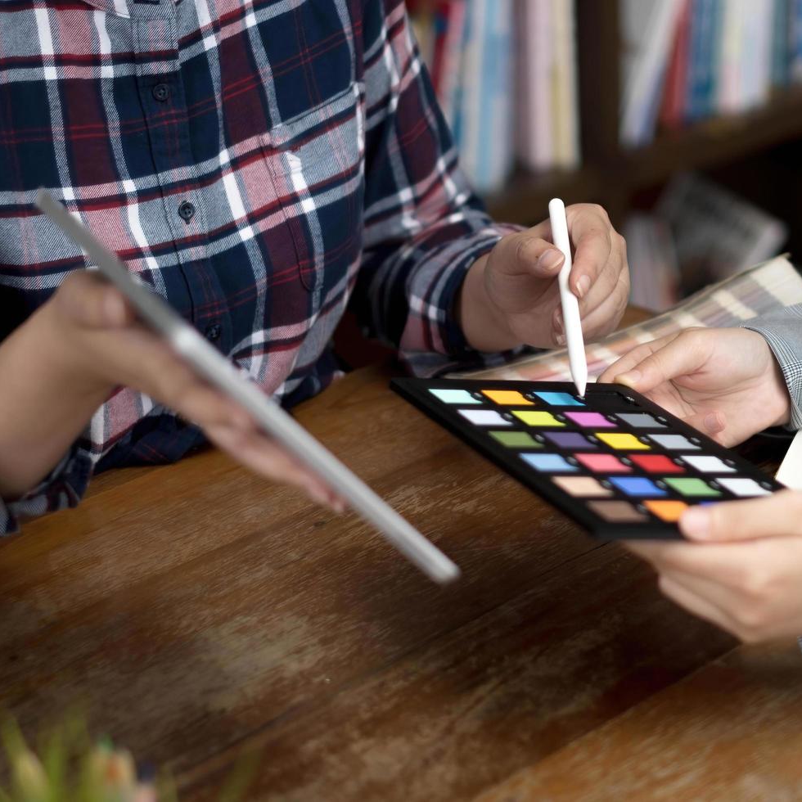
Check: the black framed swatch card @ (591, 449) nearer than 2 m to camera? yep
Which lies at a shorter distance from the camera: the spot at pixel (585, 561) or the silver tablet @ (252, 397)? silver tablet @ (252, 397)
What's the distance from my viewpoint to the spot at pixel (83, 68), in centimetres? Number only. 122.6
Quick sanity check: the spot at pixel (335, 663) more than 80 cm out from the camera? yep
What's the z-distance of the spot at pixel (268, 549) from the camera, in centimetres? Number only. 112.3
